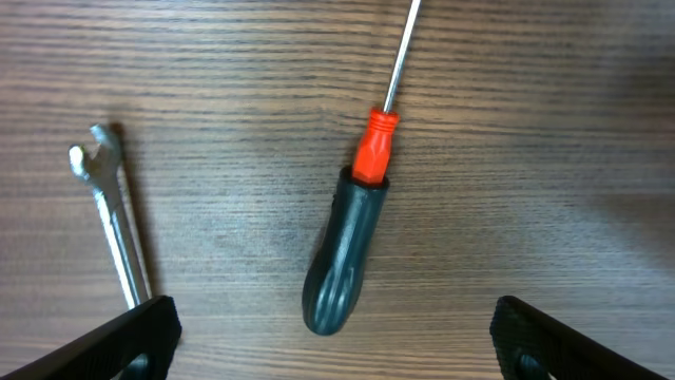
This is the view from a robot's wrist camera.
[request] Would moving the gripper 5.8 cm in its pointing direction leave it still before the red-and-black screwdriver?
A) Yes
B) No
[reply] B
[request] How far left or right, up or down, and forward or back must the fingertips move to reach the small metal wrench?
A) right 8.2 cm, down 2.8 cm, forward 3.6 cm
B) right 8.2 cm, up 2.8 cm, forward 3.6 cm
C) left 8.2 cm, down 2.8 cm, forward 3.6 cm
D) left 8.2 cm, up 2.8 cm, forward 3.6 cm
[reply] D
